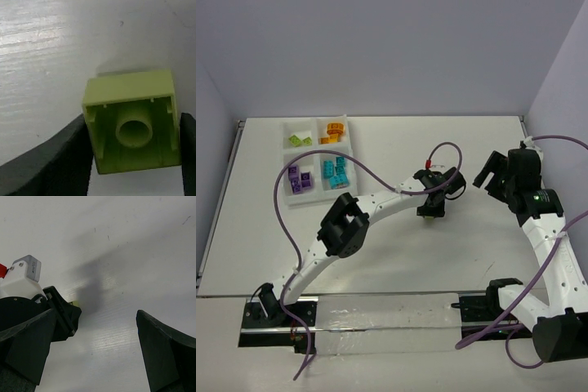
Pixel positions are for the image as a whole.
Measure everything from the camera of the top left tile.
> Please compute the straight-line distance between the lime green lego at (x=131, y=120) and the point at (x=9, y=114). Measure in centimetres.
5.7
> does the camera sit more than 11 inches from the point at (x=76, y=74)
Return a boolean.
false
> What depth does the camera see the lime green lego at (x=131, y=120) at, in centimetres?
12.3
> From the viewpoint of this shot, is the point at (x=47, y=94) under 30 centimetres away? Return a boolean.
true
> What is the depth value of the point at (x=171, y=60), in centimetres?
13.5
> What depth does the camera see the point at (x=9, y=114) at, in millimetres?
155
